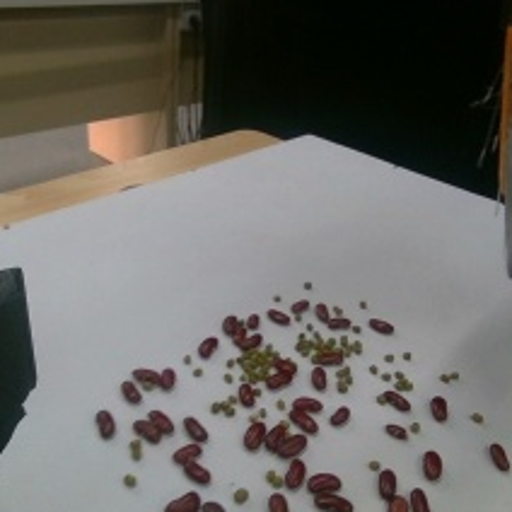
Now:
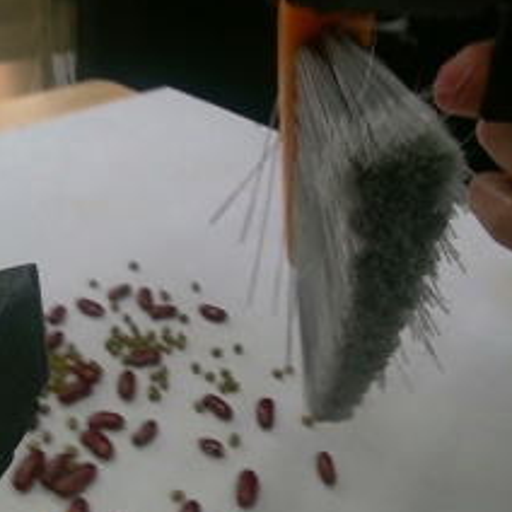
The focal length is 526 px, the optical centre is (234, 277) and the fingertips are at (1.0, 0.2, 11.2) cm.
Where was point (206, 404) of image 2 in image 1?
[387, 398]
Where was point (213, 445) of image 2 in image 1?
[398, 430]
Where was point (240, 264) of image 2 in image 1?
[401, 286]
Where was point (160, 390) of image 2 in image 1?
[346, 384]
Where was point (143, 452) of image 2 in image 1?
[340, 431]
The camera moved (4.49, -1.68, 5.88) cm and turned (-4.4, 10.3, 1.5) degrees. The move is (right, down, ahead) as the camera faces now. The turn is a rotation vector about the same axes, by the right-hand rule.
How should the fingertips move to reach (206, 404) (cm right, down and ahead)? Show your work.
In image 1: (387, 398)
Lens distortion: small
With the camera's turn undone = (387, 398) rotated by (4.4, -10.3, -1.5) degrees = (290, 350)
Disparity in x = 290 - 206 = 84 px
Pixels from centre = 290 - 234 = 56 px
Depth = (focal length * move right - pixels from centre * move ahead) / disparity = (526 * 4.49 - 56 * 5.88) / 84 = (2361.74 - 329.28) / 84 = 2032.46 / 84 = 24.2 cm
Right of the camera = (x - centre x) * depth / focal length = (206 - 234) * 24.2 / 526 = -1.3 cm
Down from the camera = (y - centre y) * depth / focal length = (404 - 277) * 24.2 / 526 = 5.8 cm
Offset = (right, down, depth) - fingertips = (-1.3, 5.8, 24.2) - (1.0, 0.2, 11.2) = (-2.3, 5.6, 13.0) cm
Between the fingers? no
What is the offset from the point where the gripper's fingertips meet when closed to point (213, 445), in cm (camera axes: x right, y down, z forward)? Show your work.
In image 1: (398, 430)
Lens distortion: small
With the camera's turn undone = (398, 430) rotated by (4.4, -10.3, -1.5) degrees = (300, 379)
Disparity in x = 300 - 213 = 87 px
Pixels from centre = 300 - 234 = 66 px
Depth = (focal length * move right - pixels from centre * move ahead) / disparity = (526 * 4.49 - 66 * 5.88) / 87 = (2361.74 - 388.08) / 87 = 1973.66 / 87 = 22.7 cm
Right of the camera = (x - centre x) * depth / focal length = (213 - 234) * 22.7 / 526 = -0.9 cm
Down from the camera = (y - centre y) * depth / focal length = (445 - 277) * 22.7 / 526 = 7.3 cm
Offset = (right, down, depth) - fingertips = (-0.9, 7.3, 22.7) - (1.0, 0.2, 11.2) = (-1.9, 7.1, 11.5) cm
Between the fingers? no
